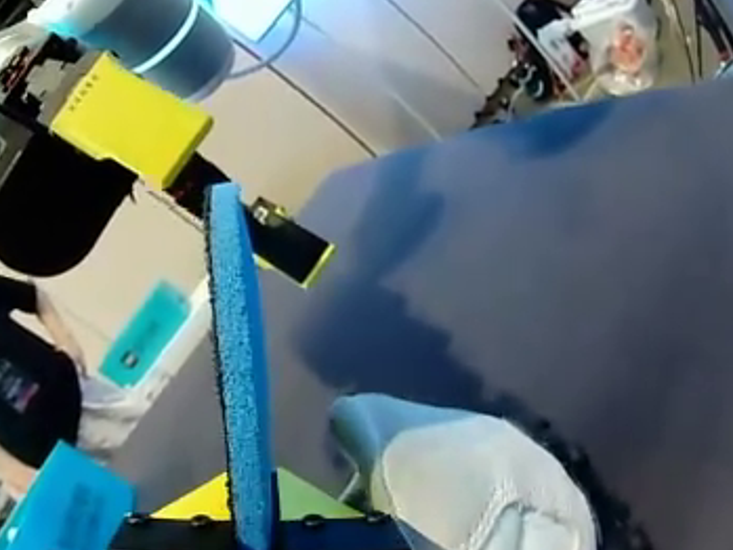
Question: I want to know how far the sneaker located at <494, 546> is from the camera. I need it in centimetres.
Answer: About 7.8 cm.

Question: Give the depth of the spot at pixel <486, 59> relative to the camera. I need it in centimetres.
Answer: About 234.9 cm.

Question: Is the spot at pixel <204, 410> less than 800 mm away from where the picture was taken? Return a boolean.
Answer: True

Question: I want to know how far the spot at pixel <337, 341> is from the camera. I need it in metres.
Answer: About 0.410 m.

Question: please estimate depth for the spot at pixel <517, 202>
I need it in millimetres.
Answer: About 329 mm.

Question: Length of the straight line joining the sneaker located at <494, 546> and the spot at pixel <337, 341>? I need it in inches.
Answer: About 13.3 in.

